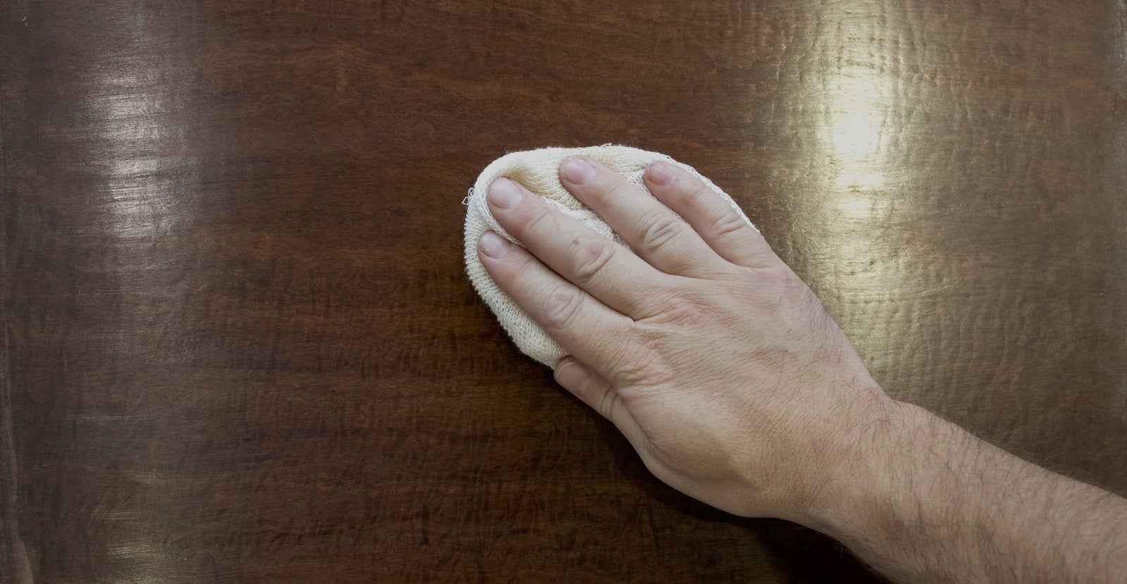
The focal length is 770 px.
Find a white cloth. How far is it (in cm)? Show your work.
Pixel: (563, 201)
Opposite edges: (484, 298), (612, 146)
Size in the image = sqrt((612 - 484)**2 + (298 - 146)**2) = 199 px
Physical size ~ 8.5 cm
Distance = focal length * physical size / size in the image = 770 * 8.5 / 199 = 32.9 cm
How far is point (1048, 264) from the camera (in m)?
0.38
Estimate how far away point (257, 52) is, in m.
0.34
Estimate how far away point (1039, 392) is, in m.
0.37
